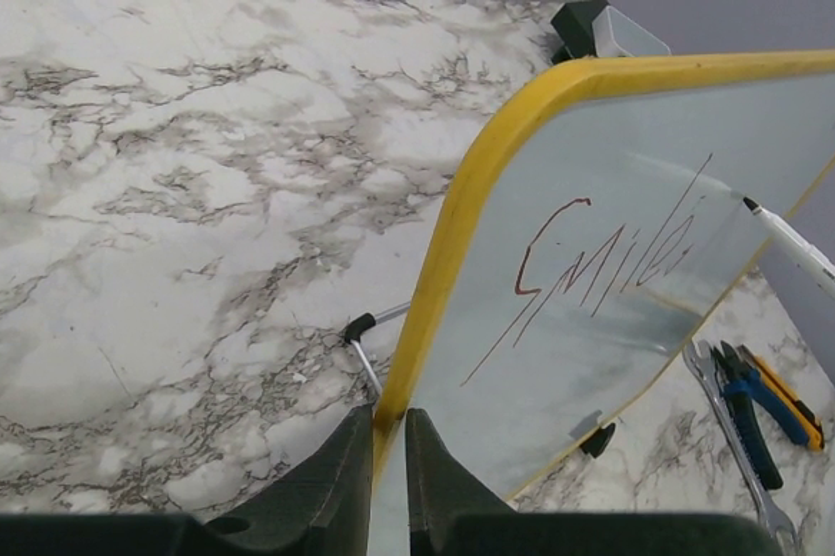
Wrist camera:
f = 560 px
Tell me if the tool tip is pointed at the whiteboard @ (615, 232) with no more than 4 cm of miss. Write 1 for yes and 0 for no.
0

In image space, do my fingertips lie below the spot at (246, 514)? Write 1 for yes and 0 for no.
0

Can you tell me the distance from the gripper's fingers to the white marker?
21.0 cm

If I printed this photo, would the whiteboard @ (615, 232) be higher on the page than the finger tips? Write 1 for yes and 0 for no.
1

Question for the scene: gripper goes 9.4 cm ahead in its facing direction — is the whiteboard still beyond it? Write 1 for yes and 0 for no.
0

